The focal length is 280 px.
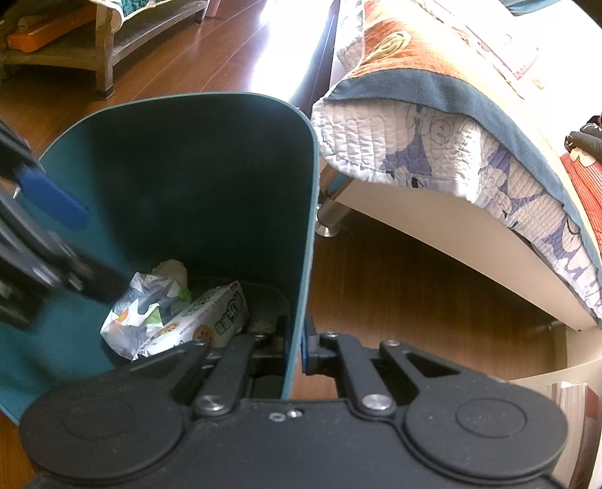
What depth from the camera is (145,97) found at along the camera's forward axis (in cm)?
52.5

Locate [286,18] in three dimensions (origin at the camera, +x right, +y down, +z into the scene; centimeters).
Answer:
(-5.2, -117.4, 99.2)

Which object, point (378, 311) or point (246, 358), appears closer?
point (246, 358)

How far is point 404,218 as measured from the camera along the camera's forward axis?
1.325 feet

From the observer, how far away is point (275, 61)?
2.544 ft

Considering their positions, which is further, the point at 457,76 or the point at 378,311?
the point at 378,311

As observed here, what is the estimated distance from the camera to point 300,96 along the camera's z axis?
73.6 centimetres

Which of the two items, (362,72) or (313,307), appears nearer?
(362,72)

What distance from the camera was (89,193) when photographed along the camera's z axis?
7.74 inches

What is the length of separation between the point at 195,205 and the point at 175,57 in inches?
28.58

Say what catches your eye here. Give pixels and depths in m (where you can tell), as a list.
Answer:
- bed (452, 158): 0.244 m
- packet (203, 324)

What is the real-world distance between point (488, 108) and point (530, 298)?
2.105 feet

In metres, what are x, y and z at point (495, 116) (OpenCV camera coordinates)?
(0.215, -0.155, 0.218)

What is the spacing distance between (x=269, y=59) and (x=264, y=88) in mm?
203

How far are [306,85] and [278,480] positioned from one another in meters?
0.952

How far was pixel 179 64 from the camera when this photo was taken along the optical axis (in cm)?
61.2

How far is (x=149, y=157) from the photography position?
18.4cm

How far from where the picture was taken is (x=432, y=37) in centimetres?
25.0
